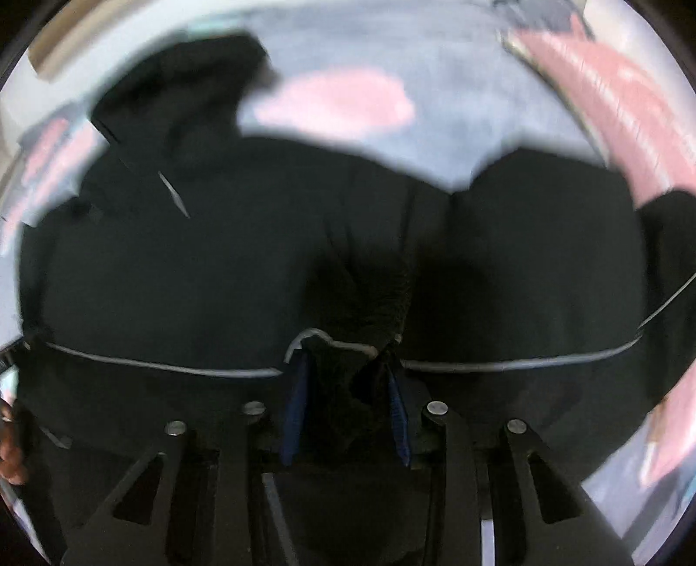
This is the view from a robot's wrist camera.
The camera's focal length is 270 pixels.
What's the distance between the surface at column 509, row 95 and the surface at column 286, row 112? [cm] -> Around 28.1 cm.
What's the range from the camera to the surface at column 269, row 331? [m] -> The surface at column 269, row 331 sits about 0.139 m away.
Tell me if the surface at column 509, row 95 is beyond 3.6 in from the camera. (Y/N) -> Y.
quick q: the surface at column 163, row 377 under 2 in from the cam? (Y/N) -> N.
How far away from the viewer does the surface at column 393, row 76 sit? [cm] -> Its depth is about 24.0 cm.
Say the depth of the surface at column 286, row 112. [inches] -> Around 9.0 in.
